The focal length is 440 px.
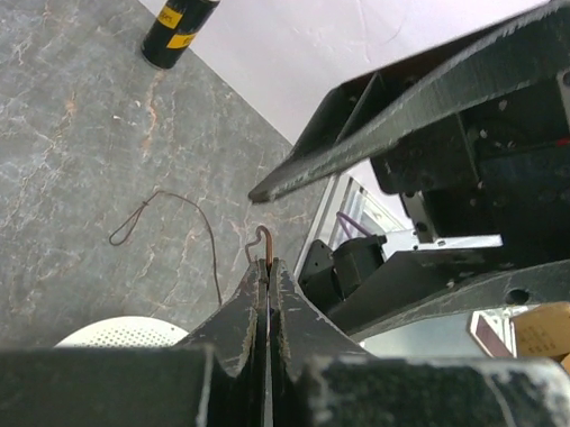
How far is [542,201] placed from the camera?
0.577 ft

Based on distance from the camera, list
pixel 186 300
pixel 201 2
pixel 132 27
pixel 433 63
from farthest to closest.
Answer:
1. pixel 132 27
2. pixel 201 2
3. pixel 186 300
4. pixel 433 63

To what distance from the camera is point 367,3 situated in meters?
0.654

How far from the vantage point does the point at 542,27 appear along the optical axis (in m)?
0.134

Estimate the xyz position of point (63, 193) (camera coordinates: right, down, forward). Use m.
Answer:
(-0.242, -0.021, 0.473)

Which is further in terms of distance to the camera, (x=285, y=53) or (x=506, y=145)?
(x=285, y=53)

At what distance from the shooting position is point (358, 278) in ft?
1.763

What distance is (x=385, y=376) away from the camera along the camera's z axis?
0.033 meters

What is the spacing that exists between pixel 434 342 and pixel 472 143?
693mm

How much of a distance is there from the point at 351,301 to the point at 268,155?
1.834ft

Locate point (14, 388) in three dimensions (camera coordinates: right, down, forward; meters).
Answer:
(-0.020, 0.013, 0.032)

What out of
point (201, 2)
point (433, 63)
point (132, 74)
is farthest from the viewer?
point (132, 74)

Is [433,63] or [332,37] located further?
[332,37]

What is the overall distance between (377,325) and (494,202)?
7.3 centimetres

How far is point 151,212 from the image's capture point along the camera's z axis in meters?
0.536

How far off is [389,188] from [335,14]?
54.3 centimetres

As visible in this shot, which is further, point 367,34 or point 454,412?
point 367,34

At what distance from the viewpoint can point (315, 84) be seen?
0.757 metres

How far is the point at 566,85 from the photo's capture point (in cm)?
15.7

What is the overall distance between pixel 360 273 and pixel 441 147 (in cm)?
36.2

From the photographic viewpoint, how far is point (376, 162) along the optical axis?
216 mm

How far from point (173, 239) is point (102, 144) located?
0.146 metres

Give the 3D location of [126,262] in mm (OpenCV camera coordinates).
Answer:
(-176, 54, 485)
